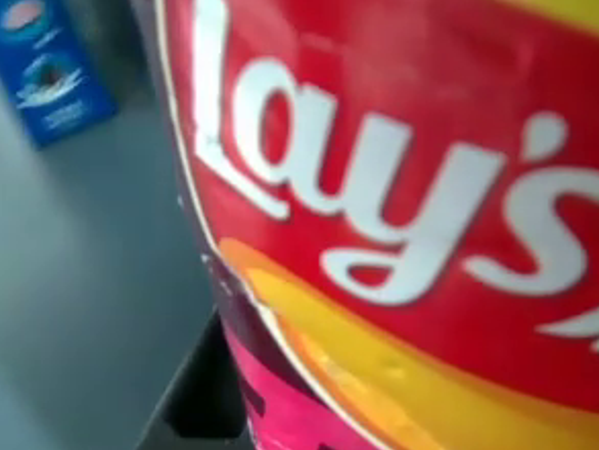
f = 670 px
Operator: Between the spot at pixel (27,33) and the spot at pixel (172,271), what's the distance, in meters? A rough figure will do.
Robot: 0.14 m
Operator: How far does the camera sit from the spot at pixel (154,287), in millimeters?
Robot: 340 mm
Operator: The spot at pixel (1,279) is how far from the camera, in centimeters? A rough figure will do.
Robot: 36 cm
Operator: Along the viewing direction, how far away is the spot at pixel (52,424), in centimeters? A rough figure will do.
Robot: 30 cm
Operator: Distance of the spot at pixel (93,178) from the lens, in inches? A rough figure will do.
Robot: 16 in
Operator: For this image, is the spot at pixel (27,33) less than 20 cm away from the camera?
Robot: No
